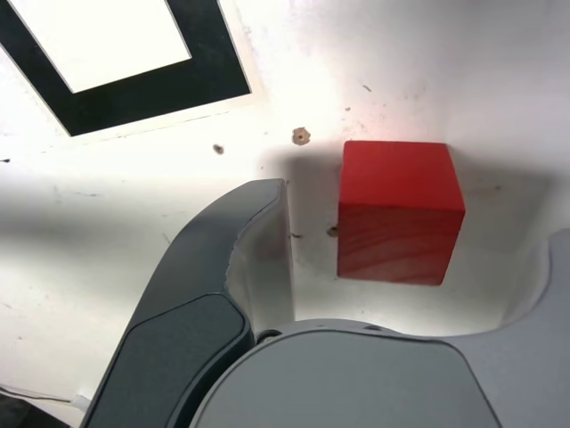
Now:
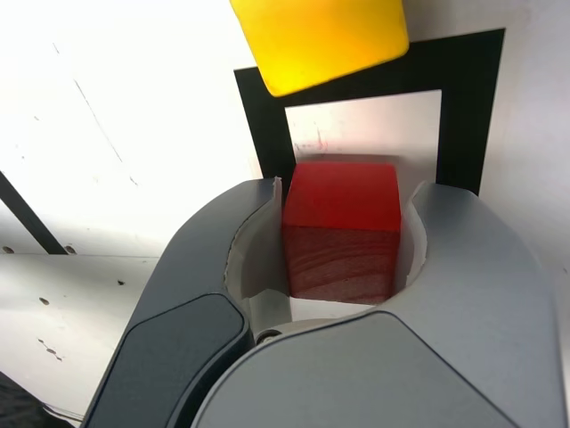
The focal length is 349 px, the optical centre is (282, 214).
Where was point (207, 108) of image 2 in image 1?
out of view
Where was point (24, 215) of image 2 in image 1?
out of view
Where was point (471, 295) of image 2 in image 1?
out of view
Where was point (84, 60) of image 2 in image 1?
out of view
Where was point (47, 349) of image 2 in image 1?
out of view
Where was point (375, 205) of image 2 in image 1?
moved
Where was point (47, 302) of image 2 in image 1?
out of view
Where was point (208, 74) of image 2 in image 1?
out of view
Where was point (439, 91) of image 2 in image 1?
out of view
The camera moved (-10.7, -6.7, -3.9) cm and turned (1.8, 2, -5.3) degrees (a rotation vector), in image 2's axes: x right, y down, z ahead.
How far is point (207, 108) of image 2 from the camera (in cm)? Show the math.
Match in image 1: out of view, so can't triangulate
Depth ≈ 15.5 cm
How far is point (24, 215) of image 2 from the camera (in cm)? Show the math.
Match in image 1: out of view, so can't triangulate
Depth ≈ 23.8 cm
